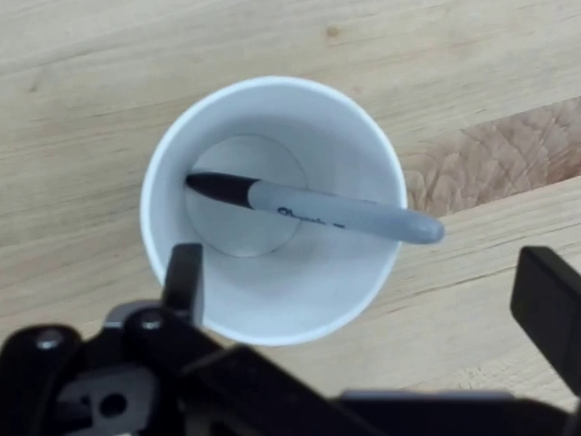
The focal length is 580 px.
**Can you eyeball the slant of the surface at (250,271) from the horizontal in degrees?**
85°

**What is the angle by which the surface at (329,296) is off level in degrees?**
86°

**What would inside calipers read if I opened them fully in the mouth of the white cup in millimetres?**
82 millimetres

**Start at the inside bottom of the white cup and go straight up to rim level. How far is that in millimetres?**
106 millimetres

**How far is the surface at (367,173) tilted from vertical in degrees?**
7°

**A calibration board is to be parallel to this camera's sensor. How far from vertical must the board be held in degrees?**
78°

